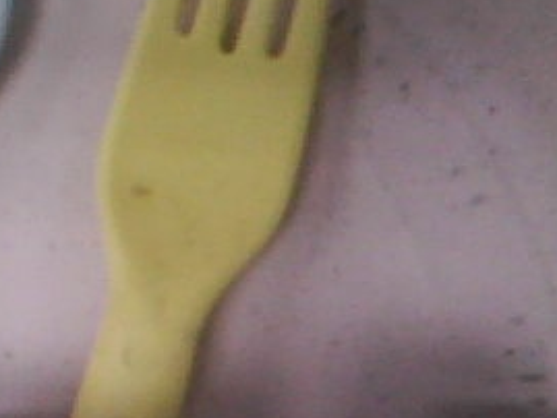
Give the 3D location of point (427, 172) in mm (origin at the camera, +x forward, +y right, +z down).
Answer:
(140, 20, -5)

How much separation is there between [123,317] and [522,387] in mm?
52

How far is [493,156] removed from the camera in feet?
0.452

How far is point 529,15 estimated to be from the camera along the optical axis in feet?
0.418

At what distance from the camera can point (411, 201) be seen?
14.0 centimetres

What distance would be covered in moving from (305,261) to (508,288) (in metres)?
0.026

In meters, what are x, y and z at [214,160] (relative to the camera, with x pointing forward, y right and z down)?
(0.132, -0.008, -0.006)

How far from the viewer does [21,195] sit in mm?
131

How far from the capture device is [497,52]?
0.132 metres

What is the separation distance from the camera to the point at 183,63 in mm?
133

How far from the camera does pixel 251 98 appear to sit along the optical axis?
133 millimetres

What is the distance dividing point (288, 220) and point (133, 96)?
27mm

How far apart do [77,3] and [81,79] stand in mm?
10

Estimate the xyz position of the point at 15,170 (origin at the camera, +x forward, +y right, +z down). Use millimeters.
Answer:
(132, -35, -5)

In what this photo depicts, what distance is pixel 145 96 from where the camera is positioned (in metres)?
0.132

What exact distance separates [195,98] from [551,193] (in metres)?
0.046

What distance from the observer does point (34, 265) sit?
131 mm
